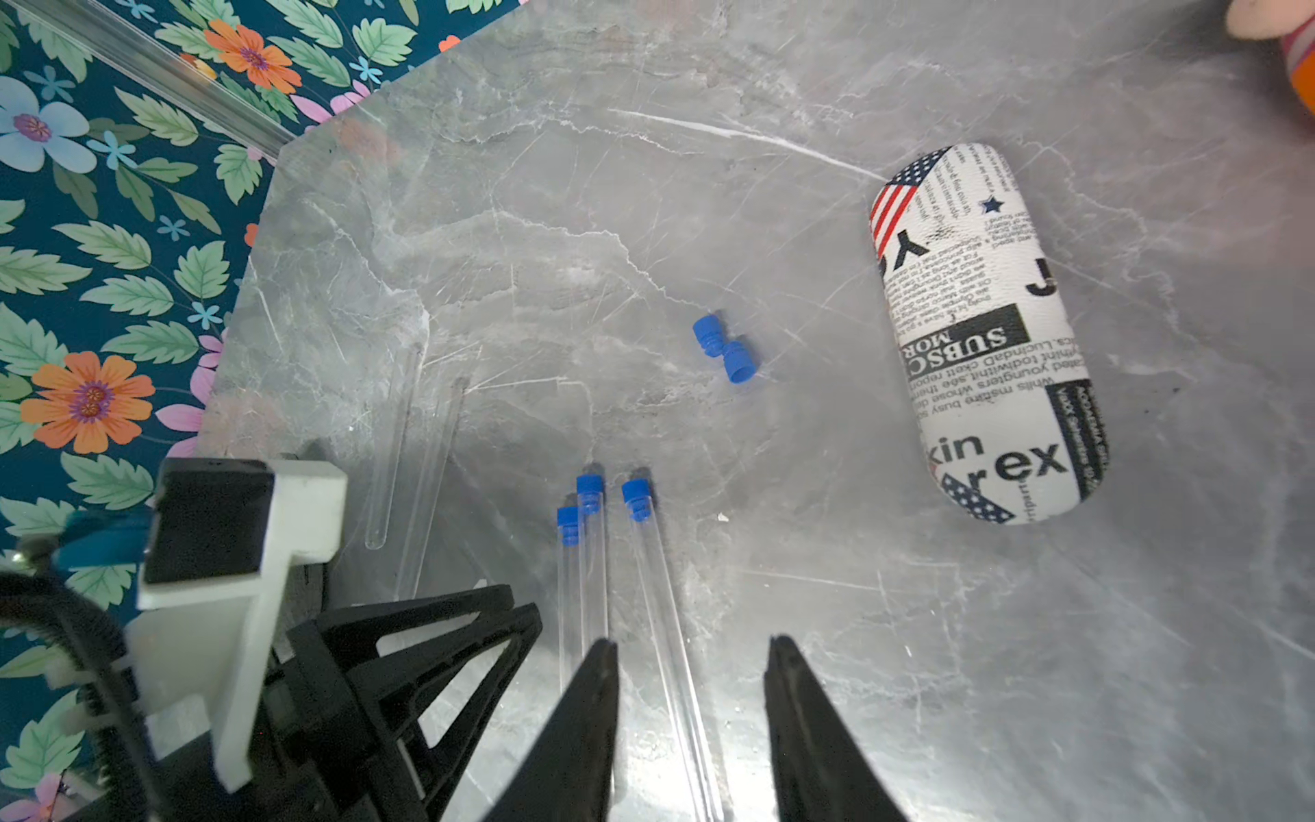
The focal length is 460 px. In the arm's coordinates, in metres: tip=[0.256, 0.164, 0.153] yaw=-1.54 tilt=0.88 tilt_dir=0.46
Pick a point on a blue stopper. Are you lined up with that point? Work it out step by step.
Blue stopper: at (709, 332)
Where the gripper would land if lowered straight down: (816, 608)
Offset right in the image ≈ -0.046 m
Offset up in the image ≈ 0.135 m
Image right, in the arm's axes = (cos(yaw), sin(yaw)) = (cos(-1.54), sin(-1.54)) = (0.031, -1.000)
Image up, in the arm's axes = (-sin(yaw), cos(yaw)) = (1.000, 0.031)
Move = offset right * image right + offset up * image up = -0.046 * (0.031, -1.000) + 0.135 * (1.000, 0.031) = (0.134, 0.050) m
Target = tip + move = (0.256, 0.164) + (0.134, 0.050) = (0.390, 0.214) m
Length of the move = sqrt(0.134^2 + 0.050^2) = 0.143 m
Lined up (within 0.02 m)? 0.143 >= 0.02, so no
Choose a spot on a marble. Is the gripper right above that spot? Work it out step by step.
Marble: at (627, 169)
Where the gripper would land if lowered straight down: (816, 608)
Offset right in the image ≈ -0.114 m
Offset up in the image ≈ 0.278 m
Image right, in the arm's axes = (cos(yaw), sin(yaw)) = (cos(-1.54), sin(-1.54)) = (0.031, -1.000)
Image up, in the arm's axes = (-sin(yaw), cos(yaw)) = (1.000, 0.031)
Move = offset right * image right + offset up * image up = -0.114 * (0.031, -1.000) + 0.278 * (1.000, 0.031) = (0.274, 0.123) m
Target = tip + move = (0.256, 0.164) + (0.274, 0.123) = (0.530, 0.287) m
Length of the move = sqrt(0.274^2 + 0.123^2) = 0.300 m
Lined up (within 0.02 m)? 0.300 >= 0.02, so no
